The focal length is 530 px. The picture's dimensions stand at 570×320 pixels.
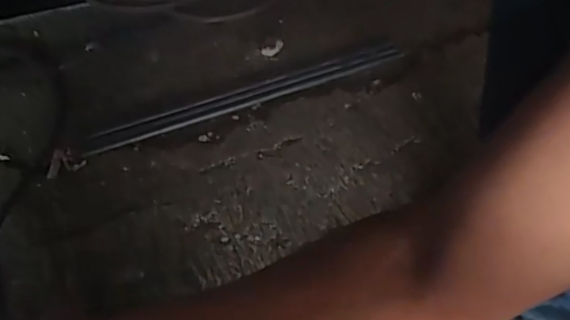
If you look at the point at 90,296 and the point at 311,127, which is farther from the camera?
the point at 311,127

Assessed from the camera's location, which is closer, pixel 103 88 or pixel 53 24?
pixel 103 88

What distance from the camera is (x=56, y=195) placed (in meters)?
0.659

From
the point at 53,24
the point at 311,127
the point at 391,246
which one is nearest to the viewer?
the point at 391,246

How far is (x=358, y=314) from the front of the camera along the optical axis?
0.320m

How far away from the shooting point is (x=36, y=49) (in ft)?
2.892

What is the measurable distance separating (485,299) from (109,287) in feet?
1.387

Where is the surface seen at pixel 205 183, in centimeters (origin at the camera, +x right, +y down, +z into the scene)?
(-10.0, 2.9, 66.2)

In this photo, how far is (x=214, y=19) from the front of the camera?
91.4 centimetres

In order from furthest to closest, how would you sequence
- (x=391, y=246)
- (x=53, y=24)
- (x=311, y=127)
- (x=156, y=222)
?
1. (x=53, y=24)
2. (x=311, y=127)
3. (x=156, y=222)
4. (x=391, y=246)

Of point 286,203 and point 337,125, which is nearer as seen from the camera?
point 286,203

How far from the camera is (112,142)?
2.387 ft

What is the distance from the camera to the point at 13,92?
0.795 m

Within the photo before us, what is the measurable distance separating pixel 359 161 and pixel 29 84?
0.521m

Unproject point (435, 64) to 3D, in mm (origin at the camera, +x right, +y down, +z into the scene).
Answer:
(232, -147, 812)

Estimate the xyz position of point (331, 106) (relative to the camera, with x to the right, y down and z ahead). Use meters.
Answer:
(0.067, -0.078, 0.767)

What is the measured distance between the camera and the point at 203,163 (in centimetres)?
68.5

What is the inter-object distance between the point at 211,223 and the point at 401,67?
390mm

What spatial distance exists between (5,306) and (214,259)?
0.222 m

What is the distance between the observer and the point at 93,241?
2.007 ft

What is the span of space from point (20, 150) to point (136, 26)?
0.985 feet

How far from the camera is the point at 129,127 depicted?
2.433 ft

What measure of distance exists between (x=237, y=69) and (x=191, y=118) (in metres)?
0.154
